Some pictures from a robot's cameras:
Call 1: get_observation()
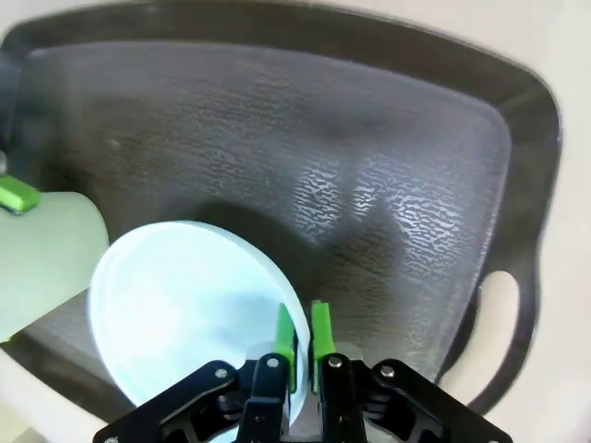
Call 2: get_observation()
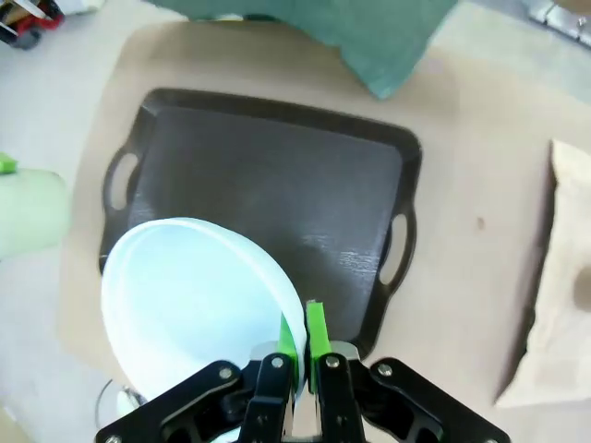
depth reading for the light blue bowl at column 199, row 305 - 0.165 metres
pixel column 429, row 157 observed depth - 0.398 metres
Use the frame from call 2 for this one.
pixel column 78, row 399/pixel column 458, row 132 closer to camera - Pixel column 458, row 132
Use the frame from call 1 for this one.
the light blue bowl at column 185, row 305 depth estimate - 0.161 metres
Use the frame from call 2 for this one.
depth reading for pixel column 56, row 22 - 1.564 metres
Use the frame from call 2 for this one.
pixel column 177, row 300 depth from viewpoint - 0.166 metres
